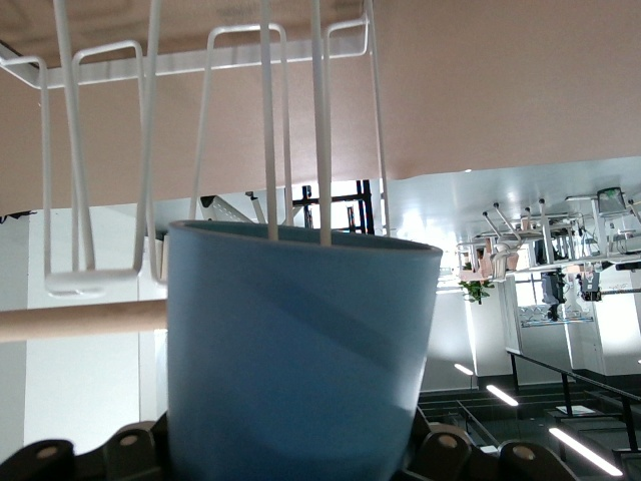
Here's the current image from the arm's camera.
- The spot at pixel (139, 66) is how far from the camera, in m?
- 0.246 metres
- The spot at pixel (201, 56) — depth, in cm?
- 24.8 centimetres
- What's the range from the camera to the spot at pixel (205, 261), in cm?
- 7.6 centimetres
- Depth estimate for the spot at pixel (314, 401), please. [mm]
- 77 millimetres
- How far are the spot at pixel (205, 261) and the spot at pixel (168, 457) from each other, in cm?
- 5.7 centimetres
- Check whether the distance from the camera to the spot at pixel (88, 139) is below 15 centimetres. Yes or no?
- no
